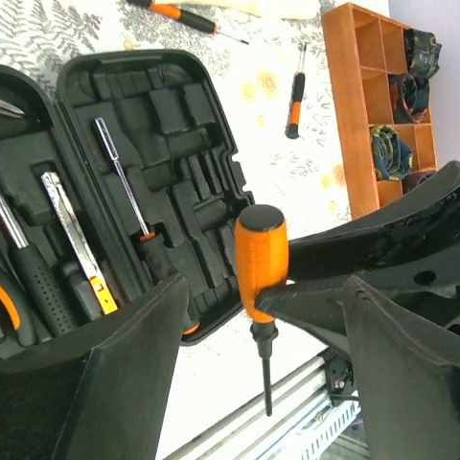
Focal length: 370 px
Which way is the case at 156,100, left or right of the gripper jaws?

left

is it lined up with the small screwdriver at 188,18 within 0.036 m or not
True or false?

false

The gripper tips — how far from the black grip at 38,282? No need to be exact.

0.20 m

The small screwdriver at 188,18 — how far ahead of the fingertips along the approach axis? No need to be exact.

0.32 m

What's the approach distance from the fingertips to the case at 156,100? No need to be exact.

0.22 m

